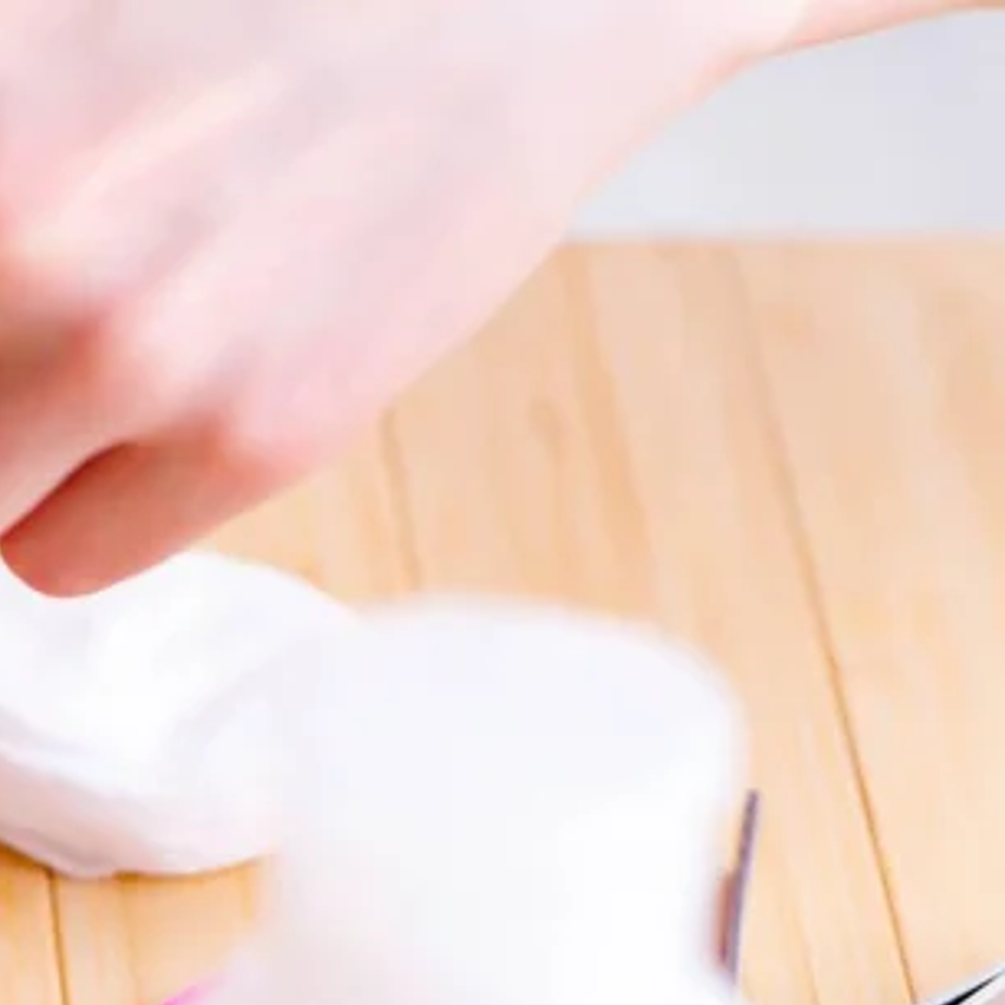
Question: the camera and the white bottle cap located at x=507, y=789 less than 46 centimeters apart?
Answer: yes

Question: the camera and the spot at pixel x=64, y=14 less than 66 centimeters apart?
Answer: yes

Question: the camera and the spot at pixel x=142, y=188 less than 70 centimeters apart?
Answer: yes

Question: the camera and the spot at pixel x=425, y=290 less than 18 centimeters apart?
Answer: no

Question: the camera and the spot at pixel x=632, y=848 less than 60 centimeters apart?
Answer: yes

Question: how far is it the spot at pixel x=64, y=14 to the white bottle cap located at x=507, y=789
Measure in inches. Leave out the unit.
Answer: 4.4

